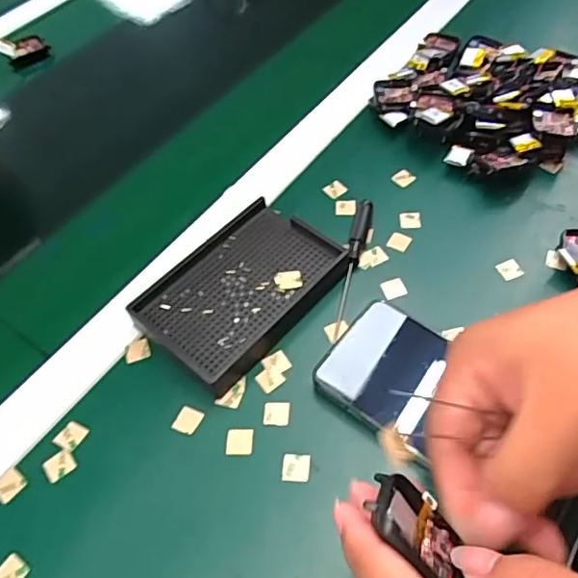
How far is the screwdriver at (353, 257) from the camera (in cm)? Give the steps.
Edge pixels: (368, 200), (335, 341)
Actual size parallel to the image plane ≈ 10.7 cm
Apparent size = √((368 - 335)² + (341 - 200)²) = 145 px
Focal length ≈ 550 px
Depth = focal length · actual size / apparent size = 550 · 10.7 / 145 = 40.6 cm
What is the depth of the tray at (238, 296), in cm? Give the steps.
Edge pixels: (171, 354), (309, 226)
Actual size parallel to the image plane ≈ 13.6 cm
Apparent size = √((309 - 171)² + (354 - 226)²) = 188 px
Depth = focal length · actual size / apparent size = 550 · 13.6 / 188 = 39.8 cm
